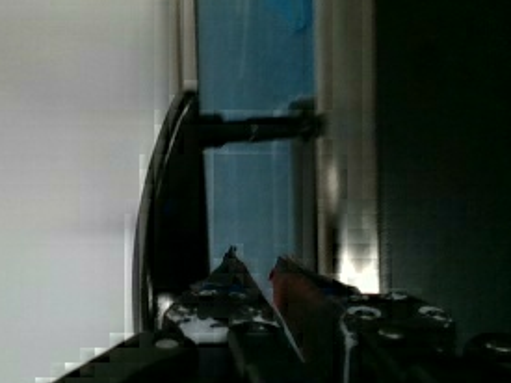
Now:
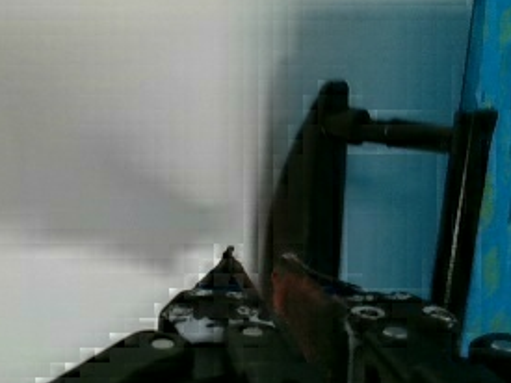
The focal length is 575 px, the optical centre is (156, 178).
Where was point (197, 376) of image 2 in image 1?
on the gripper
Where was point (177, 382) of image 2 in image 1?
on the gripper
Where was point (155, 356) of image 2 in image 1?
on the gripper
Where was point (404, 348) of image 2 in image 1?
on the gripper
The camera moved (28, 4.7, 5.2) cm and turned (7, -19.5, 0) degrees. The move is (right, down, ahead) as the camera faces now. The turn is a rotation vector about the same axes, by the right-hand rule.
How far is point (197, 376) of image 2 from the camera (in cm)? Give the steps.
In image 1: it moves with the camera, so can't triangulate
Estimated depth ≈ 10.8 cm
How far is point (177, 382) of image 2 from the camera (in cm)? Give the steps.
In image 1: it moves with the camera, so can't triangulate
Estimated depth ≈ 10.7 cm
